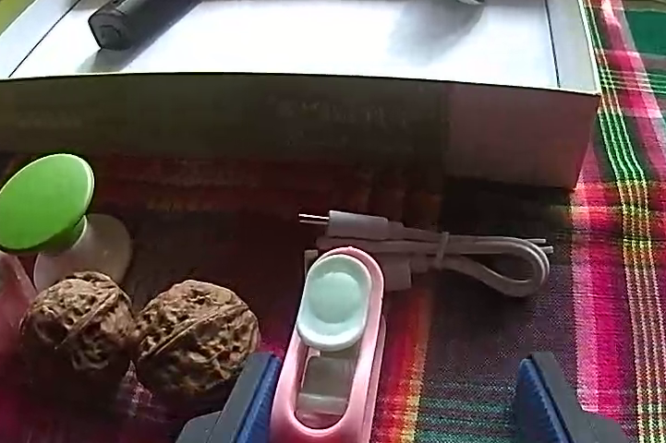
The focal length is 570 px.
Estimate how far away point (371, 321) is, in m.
0.12
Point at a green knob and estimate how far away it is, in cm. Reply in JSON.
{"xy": [38, 210], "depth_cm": 12.5}
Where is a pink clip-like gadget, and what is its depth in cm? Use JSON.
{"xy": [331, 369], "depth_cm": 10.9}
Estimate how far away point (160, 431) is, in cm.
12.0
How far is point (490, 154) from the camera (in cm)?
15.4
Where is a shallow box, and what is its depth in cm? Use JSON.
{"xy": [320, 48], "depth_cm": 20.8}
